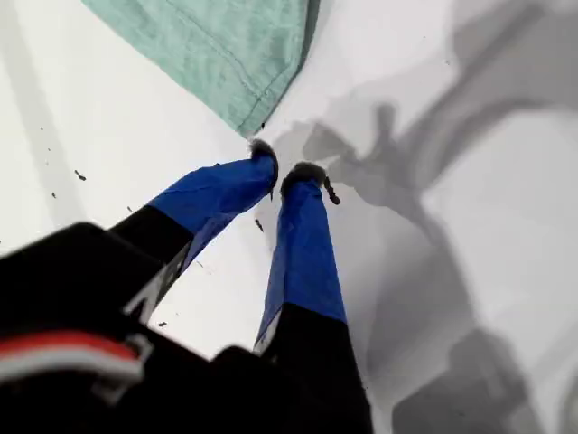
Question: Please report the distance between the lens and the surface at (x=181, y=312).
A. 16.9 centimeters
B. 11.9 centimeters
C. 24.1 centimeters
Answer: C.

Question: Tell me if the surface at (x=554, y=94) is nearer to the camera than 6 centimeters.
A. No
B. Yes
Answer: A.

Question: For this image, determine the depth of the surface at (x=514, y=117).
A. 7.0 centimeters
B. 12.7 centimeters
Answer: B.

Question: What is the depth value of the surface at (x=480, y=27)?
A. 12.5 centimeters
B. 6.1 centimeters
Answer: A.

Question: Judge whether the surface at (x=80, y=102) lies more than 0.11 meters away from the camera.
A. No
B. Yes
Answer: B.

